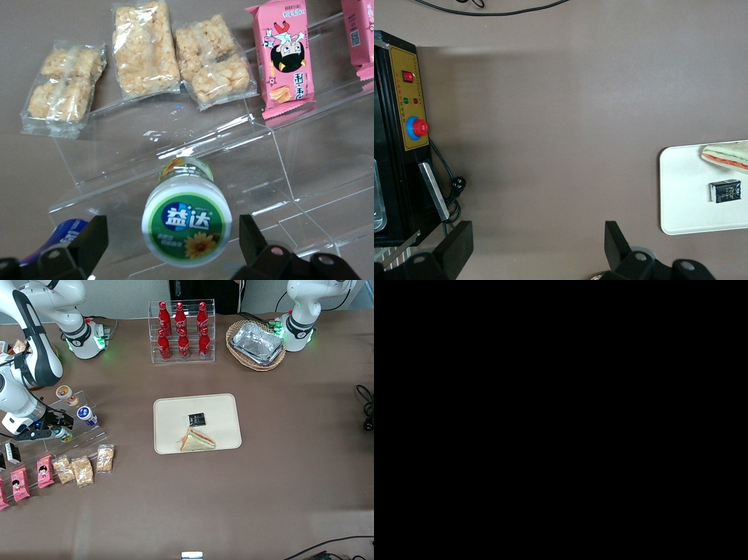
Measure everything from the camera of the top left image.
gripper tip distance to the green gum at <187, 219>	2.6 centimetres
